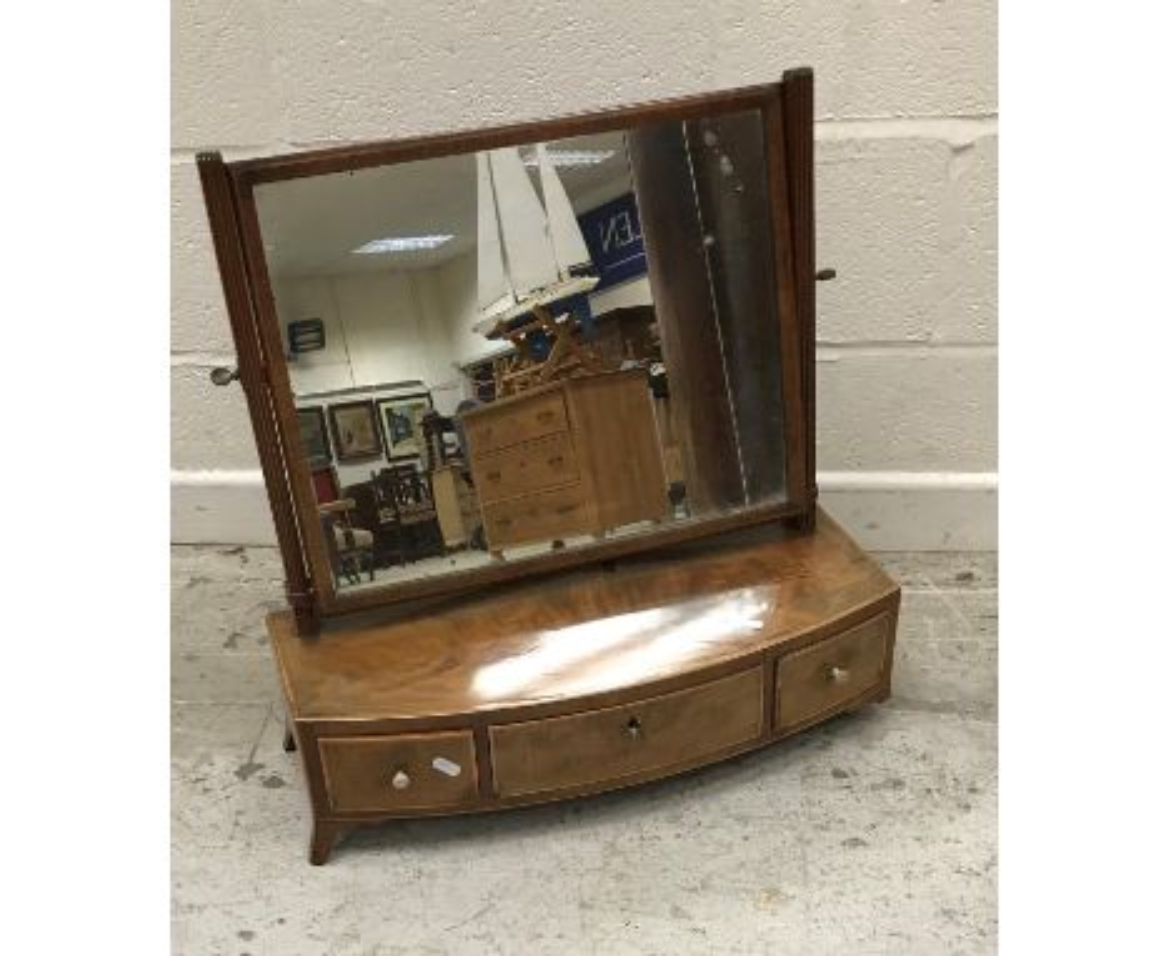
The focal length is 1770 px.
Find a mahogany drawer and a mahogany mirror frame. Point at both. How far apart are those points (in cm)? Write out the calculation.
Mahogany drawer: at (629, 737), depth ≈ 150.7 cm
Mahogany mirror frame: at (278, 394), depth ≈ 147.7 cm
Gap across the image ≈ 41.4 cm
Depth gap = 150.7 - 147.7 = 3.0 cm
Straight-line distance = √(gap across the image² + depth gap²) = √(41.4² + 3.0²) = 41.5 cm
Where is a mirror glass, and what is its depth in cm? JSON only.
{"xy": [531, 346], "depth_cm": 152.6}
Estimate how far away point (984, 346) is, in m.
1.843
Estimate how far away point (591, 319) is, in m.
1.531
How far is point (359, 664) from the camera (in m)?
1.529
